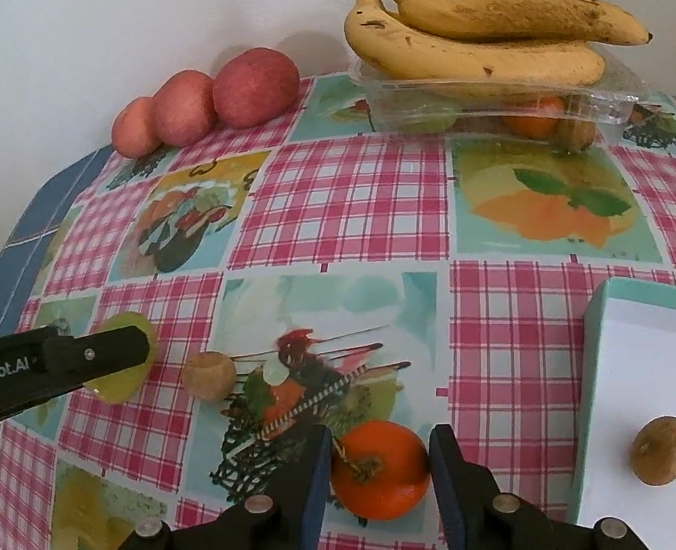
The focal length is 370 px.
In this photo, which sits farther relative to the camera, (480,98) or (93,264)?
(93,264)

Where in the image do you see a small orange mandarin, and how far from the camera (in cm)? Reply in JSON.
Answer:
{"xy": [379, 469], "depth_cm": 10.5}

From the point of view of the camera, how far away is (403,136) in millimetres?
249

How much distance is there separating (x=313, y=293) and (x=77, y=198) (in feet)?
1.293

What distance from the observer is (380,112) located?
22.1 centimetres

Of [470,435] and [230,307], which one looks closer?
[470,435]

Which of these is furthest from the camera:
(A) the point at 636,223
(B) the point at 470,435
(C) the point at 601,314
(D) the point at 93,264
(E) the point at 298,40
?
(E) the point at 298,40

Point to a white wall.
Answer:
(139, 3)

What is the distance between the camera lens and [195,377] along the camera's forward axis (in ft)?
0.510

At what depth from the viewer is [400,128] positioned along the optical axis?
0.245 m

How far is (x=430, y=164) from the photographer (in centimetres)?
22.0

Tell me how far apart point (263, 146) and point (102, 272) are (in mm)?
168

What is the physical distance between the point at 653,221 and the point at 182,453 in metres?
0.289

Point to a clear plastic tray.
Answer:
(497, 105)

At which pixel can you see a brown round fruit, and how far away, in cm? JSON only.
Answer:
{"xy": [208, 375], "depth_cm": 15.6}

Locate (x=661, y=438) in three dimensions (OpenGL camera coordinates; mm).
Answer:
(115, -52, -81)

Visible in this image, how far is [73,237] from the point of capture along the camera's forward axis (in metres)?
0.316

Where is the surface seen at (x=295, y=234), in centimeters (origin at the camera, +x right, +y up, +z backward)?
(-2.5, 2.3, -20.9)

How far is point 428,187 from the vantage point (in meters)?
0.204

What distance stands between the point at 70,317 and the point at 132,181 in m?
0.159

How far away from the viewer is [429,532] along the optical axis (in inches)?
4.34
